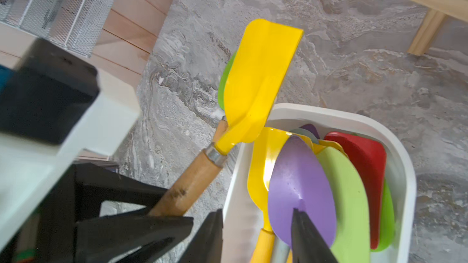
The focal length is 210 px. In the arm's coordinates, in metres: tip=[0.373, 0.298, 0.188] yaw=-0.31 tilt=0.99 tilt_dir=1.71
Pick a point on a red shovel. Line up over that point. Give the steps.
Red shovel: pixel (362, 164)
Going straight down, the gripper lands at: (333, 210)
Error right in the image ≈ 0.024 m
Error up in the image ≈ 0.037 m
Image right, in the arm's axes = (cos(yaw), sin(yaw)) = (cos(-0.31), sin(-0.31)) = (0.952, -0.305)
Image up, in the arm's axes = (-sin(yaw), cos(yaw)) = (0.305, 0.952)
Move = error right * image right + error up * image up = 0.024 * (0.952, -0.305) + 0.037 * (0.305, 0.952) = (0.034, 0.028) m
New position = tip + move = (0.373, 0.298) + (0.034, 0.028) = (0.407, 0.326) m
Distance to move = sqrt(0.034^2 + 0.028^2) = 0.044 m
Lined up already (within 0.02 m)? 0.044 >= 0.02, so no
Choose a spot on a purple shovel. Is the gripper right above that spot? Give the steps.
Purple shovel: pixel (299, 187)
Going straight down, the gripper lands at: (333, 210)
Error right in the image ≈ -0.021 m
Error up in the image ≈ 0.017 m
Image right, in the arm's axes = (cos(yaw), sin(yaw)) = (cos(-0.31), sin(-0.31)) = (0.952, -0.305)
Image up, in the arm's axes = (-sin(yaw), cos(yaw)) = (0.305, 0.952)
Move = error right * image right + error up * image up = -0.021 * (0.952, -0.305) + 0.017 * (0.305, 0.952) = (-0.015, 0.023) m
New position = tip + move = (0.373, 0.298) + (-0.015, 0.023) = (0.358, 0.321) m
Distance to move = sqrt((-0.015)^2 + 0.023^2) = 0.027 m
Lined up (within 0.02 m)? 0.027 >= 0.02, so no
